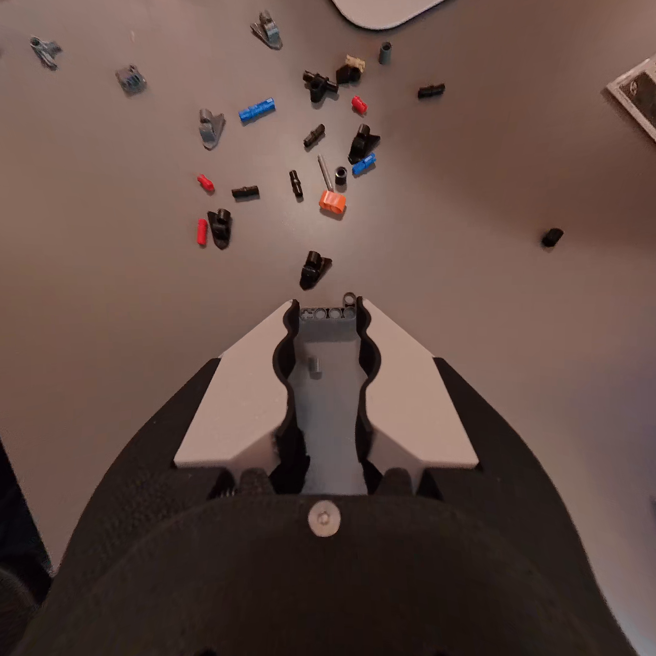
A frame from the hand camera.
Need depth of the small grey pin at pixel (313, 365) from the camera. 6.1 in
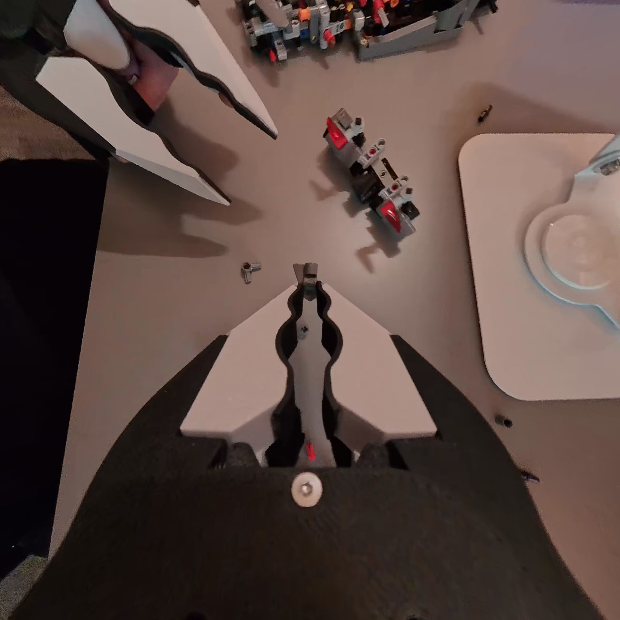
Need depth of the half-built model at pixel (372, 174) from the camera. 7.9 in
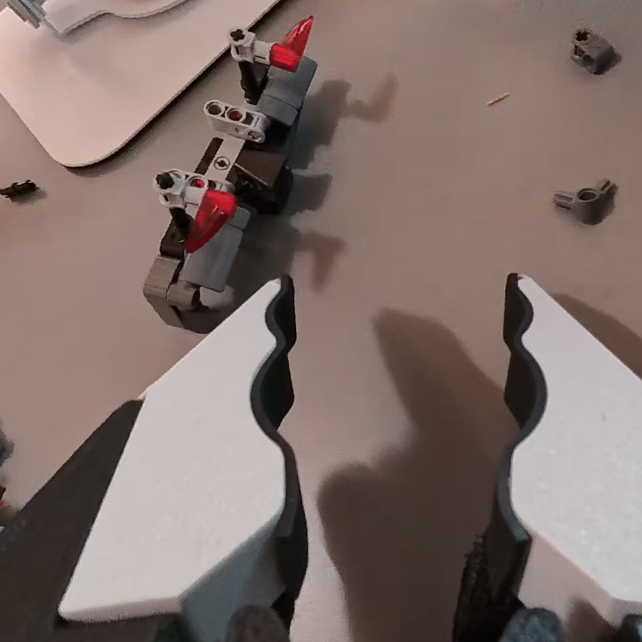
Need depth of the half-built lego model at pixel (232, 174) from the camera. 8.1 in
